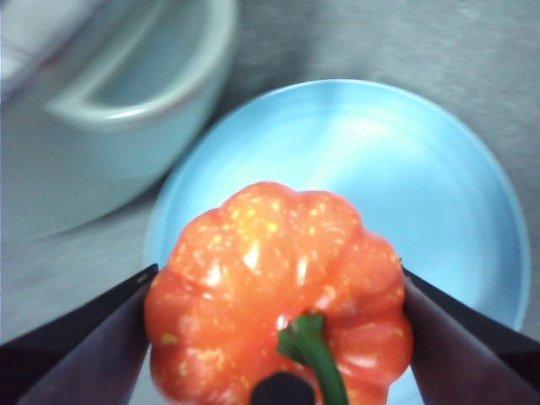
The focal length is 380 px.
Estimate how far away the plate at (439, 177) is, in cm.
21.0
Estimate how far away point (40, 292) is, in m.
0.246
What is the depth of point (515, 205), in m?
0.206
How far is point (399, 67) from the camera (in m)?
0.252
